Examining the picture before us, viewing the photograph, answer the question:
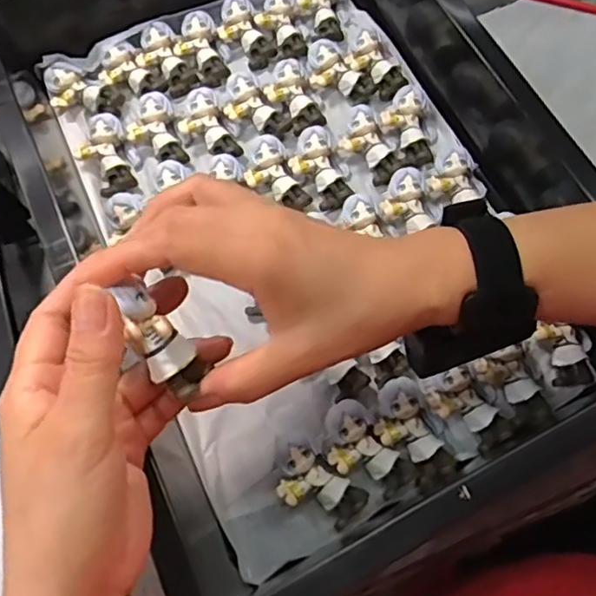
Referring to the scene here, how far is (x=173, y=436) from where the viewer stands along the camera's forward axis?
14.85 inches

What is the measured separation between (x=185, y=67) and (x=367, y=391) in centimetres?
28.3

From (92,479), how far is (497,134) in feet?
1.15

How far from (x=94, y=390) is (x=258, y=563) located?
0.18 meters

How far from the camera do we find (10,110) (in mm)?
378

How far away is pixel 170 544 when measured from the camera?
0.954 ft

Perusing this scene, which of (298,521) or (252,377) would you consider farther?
(298,521)

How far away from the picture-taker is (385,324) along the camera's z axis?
10.42 inches

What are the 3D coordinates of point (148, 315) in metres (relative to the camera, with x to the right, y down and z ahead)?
(-0.062, 0.007, 0.262)

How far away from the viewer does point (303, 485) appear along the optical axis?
0.35 metres

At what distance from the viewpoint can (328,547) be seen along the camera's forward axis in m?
0.35

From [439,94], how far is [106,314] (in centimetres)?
33.0

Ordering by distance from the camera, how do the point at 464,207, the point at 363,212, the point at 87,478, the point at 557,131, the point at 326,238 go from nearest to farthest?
1. the point at 87,478
2. the point at 326,238
3. the point at 464,207
4. the point at 557,131
5. the point at 363,212

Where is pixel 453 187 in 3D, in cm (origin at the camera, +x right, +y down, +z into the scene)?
(10.9, -7.7, 40.9)

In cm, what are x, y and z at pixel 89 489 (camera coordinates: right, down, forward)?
(-7.1, 6.5, 22.1)

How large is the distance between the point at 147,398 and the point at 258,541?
130 millimetres

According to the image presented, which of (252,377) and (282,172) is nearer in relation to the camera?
(252,377)

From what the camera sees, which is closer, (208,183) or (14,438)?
(14,438)

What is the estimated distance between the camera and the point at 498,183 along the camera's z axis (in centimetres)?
43.0

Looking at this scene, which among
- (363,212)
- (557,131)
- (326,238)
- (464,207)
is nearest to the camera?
(326,238)

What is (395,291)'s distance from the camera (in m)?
0.26

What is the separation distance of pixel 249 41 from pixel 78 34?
13.4cm

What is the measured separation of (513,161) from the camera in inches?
16.51
